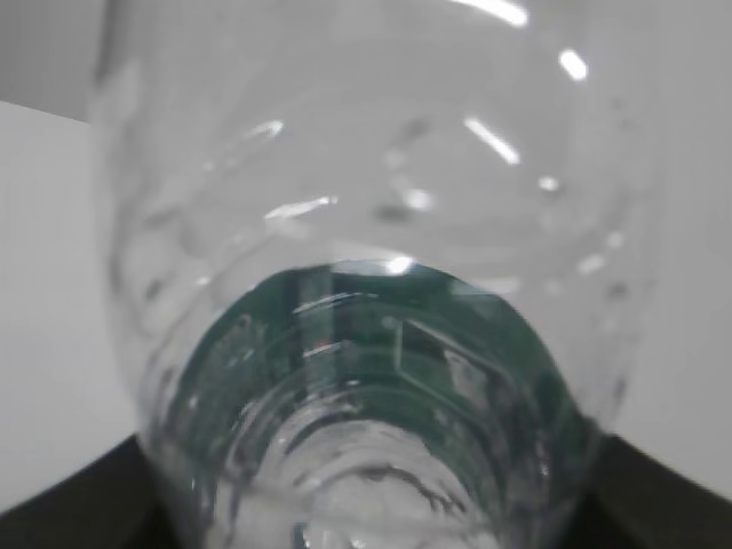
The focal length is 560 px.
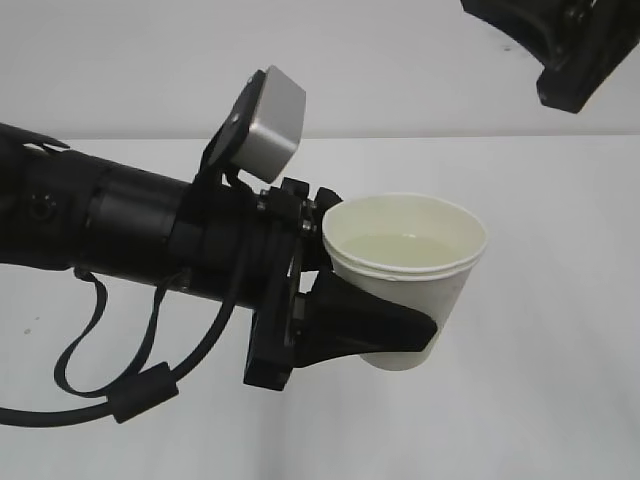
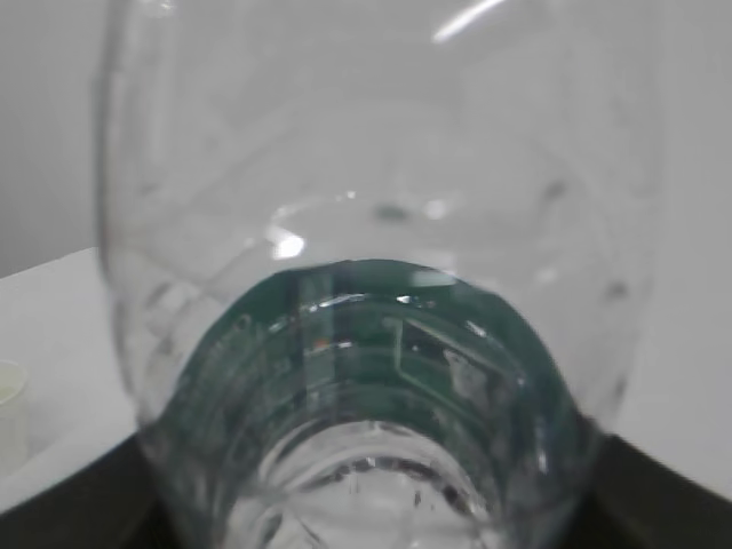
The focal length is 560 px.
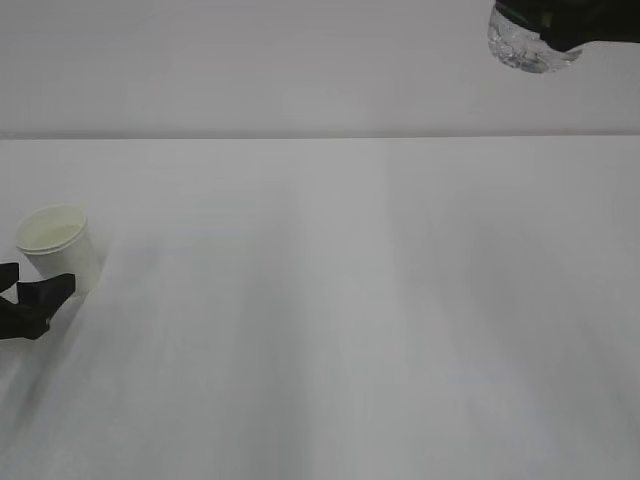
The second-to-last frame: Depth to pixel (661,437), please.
~480 mm.
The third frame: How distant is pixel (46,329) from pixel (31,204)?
~247 mm.
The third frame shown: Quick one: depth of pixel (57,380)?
~624 mm.
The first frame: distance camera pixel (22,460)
~447 mm.
